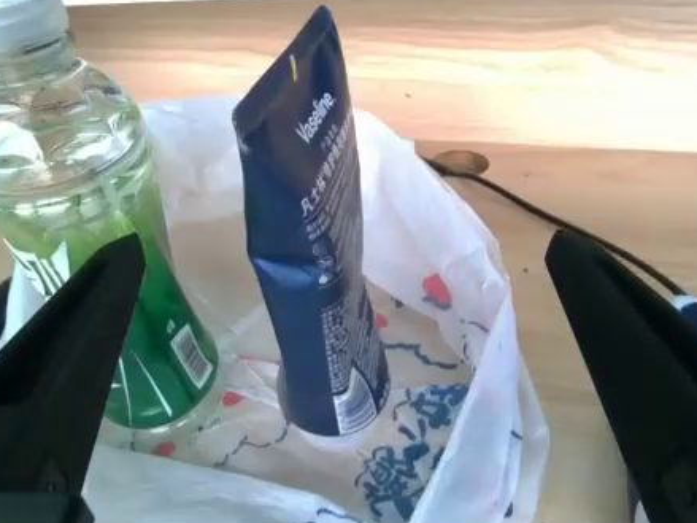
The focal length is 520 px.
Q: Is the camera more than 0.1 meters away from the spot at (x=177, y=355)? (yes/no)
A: Yes
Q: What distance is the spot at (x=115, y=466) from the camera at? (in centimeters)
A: I'd say 26.5 centimeters.
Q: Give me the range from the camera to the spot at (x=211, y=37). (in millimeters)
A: Looks like 503 millimeters.
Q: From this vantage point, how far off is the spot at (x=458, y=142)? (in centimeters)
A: The depth is 52.7 centimeters.
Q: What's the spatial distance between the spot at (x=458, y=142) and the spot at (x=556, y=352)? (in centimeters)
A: Just about 26.4 centimeters.
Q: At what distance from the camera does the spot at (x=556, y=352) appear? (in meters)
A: I'd say 0.327 meters.
